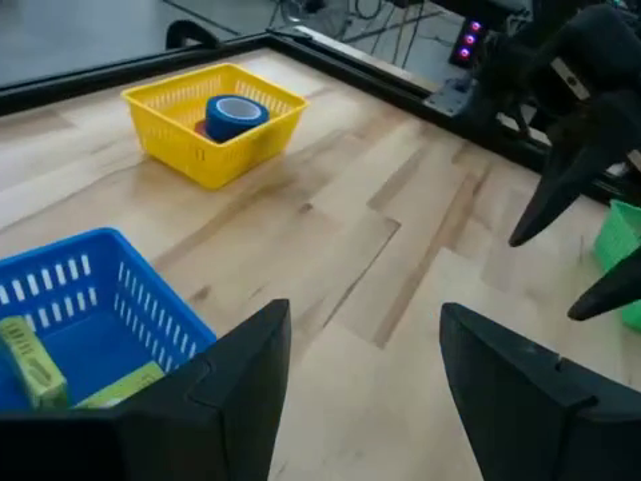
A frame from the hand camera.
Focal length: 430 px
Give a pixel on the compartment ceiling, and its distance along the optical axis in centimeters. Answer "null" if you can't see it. null
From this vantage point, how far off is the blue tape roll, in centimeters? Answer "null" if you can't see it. 43.3 cm
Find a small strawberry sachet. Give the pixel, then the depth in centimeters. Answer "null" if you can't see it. null
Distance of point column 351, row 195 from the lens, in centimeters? 47.5 cm
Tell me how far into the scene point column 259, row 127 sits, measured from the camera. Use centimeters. 41.8 cm
